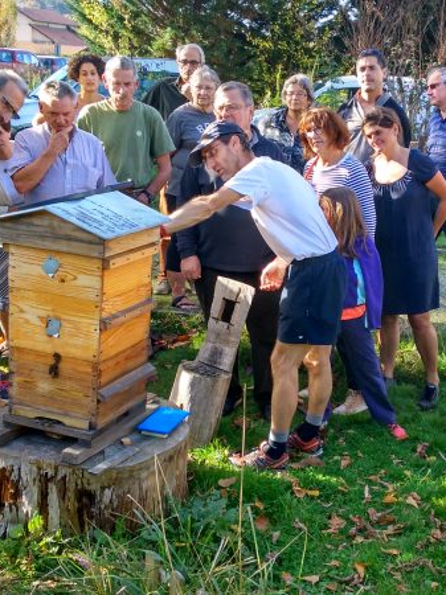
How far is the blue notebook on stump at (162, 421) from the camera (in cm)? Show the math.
Opposite edges: (137, 428), (188, 412)
Physical span: about 28.9 cm
Apparent span = sqrt((188 - 137)^2 + (428 - 412)^2) = 53 px
Focal length: about 810 px
Depth = focal length * physical span / apparent span = 810 * 28.9 / 53 = 441.7 cm
